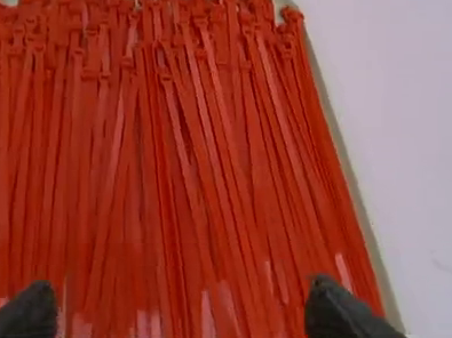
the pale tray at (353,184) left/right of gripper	right
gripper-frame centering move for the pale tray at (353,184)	right: 121 millimeters, down: 95 millimeters
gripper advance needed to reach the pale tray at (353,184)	198 millimeters
